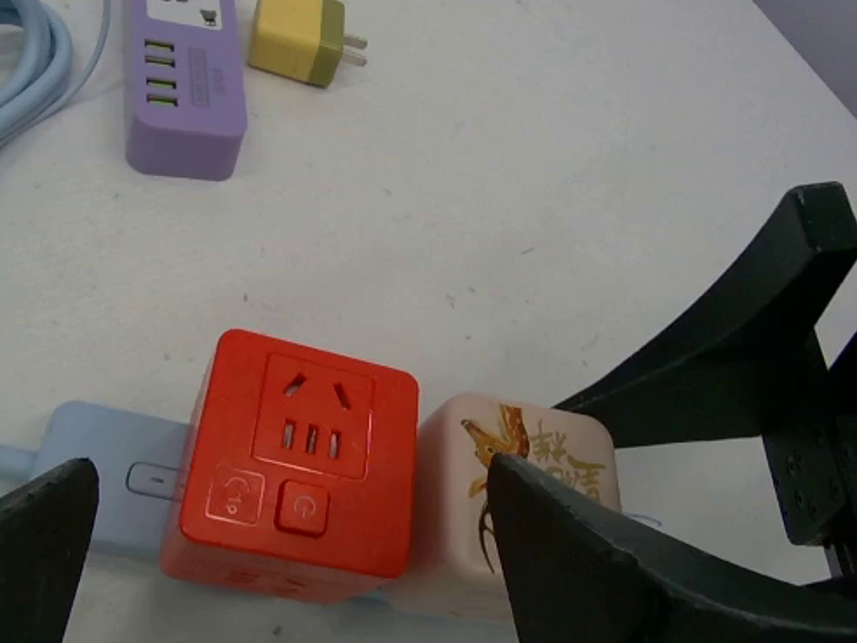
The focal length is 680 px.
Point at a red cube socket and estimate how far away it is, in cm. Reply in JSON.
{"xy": [295, 481], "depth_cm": 17.1}
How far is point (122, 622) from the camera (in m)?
0.224
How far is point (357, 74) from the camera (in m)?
0.372
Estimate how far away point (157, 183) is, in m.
0.299
